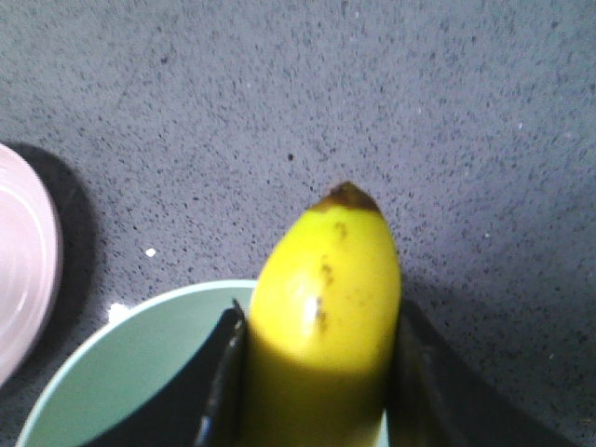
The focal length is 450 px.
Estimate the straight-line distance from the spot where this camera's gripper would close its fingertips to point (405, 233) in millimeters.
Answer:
169

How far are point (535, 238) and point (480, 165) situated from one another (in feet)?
0.170

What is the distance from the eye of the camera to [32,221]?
0.310 meters

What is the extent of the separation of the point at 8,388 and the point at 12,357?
0.118ft

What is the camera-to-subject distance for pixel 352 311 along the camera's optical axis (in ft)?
0.297

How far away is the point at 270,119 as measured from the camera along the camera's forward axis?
0.309 meters

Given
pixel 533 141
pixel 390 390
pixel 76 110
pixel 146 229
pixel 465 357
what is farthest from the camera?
pixel 76 110

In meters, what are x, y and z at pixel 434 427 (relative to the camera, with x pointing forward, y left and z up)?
(0.068, -0.020, -0.032)

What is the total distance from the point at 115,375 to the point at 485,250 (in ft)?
0.673

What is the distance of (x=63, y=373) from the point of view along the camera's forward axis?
0.626 ft

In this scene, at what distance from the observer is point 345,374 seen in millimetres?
90

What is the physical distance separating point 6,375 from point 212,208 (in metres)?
0.156

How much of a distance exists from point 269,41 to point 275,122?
0.207 feet

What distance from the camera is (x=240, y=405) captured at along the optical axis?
0.094 meters

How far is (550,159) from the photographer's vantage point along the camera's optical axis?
0.879ft

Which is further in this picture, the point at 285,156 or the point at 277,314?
the point at 285,156

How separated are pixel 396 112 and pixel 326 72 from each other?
0.056 metres

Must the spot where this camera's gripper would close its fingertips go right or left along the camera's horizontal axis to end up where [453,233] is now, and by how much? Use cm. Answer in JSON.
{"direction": "right", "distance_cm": 8.8}

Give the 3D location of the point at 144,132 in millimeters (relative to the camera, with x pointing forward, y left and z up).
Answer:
(326, 112, 58)

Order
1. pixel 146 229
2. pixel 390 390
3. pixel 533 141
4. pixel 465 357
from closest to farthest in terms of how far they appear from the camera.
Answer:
1. pixel 390 390
2. pixel 465 357
3. pixel 533 141
4. pixel 146 229

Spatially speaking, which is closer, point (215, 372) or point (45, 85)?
point (215, 372)

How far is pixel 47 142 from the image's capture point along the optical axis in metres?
0.340

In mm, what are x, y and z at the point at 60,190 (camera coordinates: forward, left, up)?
(327, 172, 17)

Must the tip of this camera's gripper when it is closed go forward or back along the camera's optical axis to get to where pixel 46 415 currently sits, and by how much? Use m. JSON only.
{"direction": "forward", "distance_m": 0.075}

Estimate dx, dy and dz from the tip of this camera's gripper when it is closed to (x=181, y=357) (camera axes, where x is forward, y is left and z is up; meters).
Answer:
(0.116, 0.062, -0.041)

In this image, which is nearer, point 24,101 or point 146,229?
point 146,229

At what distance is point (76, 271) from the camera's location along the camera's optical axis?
31.0 centimetres
